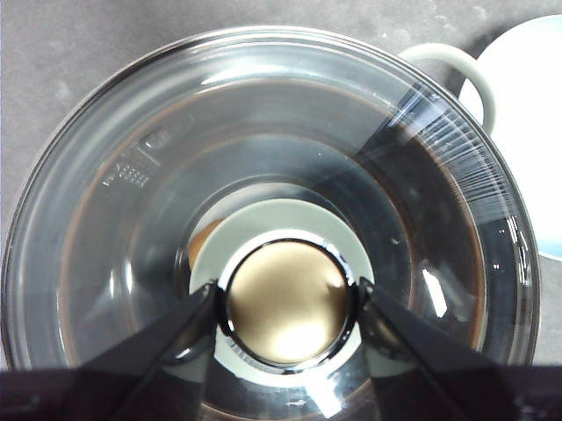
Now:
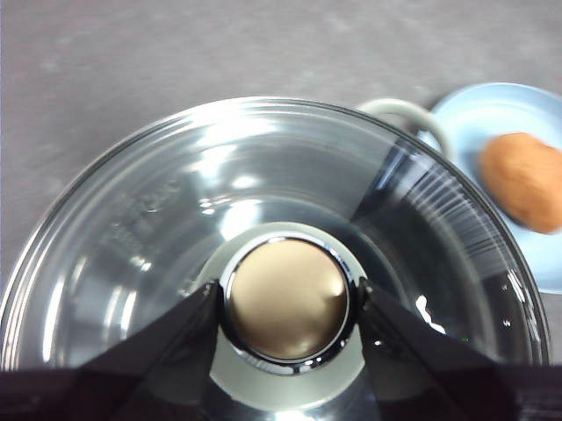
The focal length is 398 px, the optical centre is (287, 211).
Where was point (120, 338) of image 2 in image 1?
[123, 279]
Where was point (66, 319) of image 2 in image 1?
[67, 261]
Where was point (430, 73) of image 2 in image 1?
out of view
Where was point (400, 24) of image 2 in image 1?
out of view
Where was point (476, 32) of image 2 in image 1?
out of view
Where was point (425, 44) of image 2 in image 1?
out of view
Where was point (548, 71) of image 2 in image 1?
out of view
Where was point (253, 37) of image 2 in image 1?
out of view
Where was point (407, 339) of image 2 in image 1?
on the gripper
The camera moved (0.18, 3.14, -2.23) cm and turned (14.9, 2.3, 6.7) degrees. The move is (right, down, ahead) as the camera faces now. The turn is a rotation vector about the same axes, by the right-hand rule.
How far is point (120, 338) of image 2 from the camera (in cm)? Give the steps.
Match in image 1: (123, 279)
Lens distortion: small
Without the rotation = (123, 279) rotated by (-14.9, -2.3, -6.7) degrees = (104, 418)
Shift in y = 418 - 338 = 80 px
Pixels from centre = 418 - 211 = 207 px
Depth = (focal length × move down - pixels from centre × move ahead) / shift = (398 × 3.14 - 207 × (-2.23)) / 80 = (1249.72 - (-461.61)) / 80 = 1711.33 / 80 = 21.4 cm
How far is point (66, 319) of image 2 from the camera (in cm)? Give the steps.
Match in image 1: (67, 261)
Lens distortion: small
Without the rotation = (67, 261) rotated by (-14.9, -2.3, -6.7) degrees = (41, 405)
Shift in y = 405 - 319 = 86 px
Pixels from centre = 405 - 211 = 194 px
Depth = (focal length × move down - pixels from centre × move ahead) / shift = (398 × 3.14 - 194 × (-2.23)) / 86 = (1249.72 - (-432.62)) / 86 = 1682.34 / 86 = 19.6 cm
